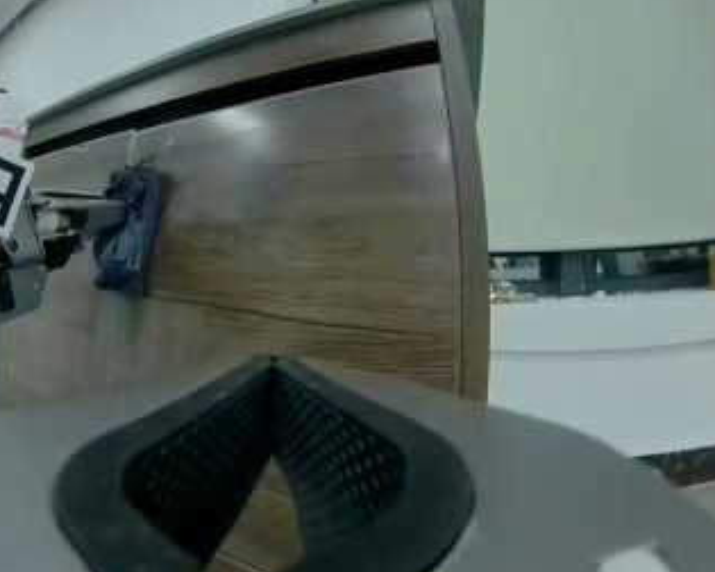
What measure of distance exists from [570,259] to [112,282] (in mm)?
1032

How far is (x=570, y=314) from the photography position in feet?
2.763

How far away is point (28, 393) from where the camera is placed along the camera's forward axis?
0.412m

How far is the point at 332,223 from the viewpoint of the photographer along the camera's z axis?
0.267 meters

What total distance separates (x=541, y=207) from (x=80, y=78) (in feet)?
6.800

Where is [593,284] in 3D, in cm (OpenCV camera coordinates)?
(65.2, 2.7, 90.4)

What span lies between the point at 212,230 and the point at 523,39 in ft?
3.553

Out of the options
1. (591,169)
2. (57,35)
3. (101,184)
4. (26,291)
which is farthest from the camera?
(57,35)

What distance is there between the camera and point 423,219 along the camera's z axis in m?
0.247

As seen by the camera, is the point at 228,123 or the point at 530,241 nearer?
the point at 228,123

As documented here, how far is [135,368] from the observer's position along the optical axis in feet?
1.099

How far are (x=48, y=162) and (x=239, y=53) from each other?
41.8 centimetres

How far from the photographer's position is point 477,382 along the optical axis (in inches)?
9.46

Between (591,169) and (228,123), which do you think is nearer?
(228,123)

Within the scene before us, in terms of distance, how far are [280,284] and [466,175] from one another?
16.8 centimetres

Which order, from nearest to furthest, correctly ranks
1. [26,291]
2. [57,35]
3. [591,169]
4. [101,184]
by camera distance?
[26,291] < [101,184] < [591,169] < [57,35]

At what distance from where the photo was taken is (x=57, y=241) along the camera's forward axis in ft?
0.832

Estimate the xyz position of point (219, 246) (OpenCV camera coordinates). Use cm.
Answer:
(-12.7, -3.3, 29.8)

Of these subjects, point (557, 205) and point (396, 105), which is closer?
point (396, 105)

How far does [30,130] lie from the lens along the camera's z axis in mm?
422

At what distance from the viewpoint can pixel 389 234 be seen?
0.254m

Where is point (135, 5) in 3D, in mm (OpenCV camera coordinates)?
(-1046, -1314, 1035)

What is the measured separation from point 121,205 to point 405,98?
0.300 m
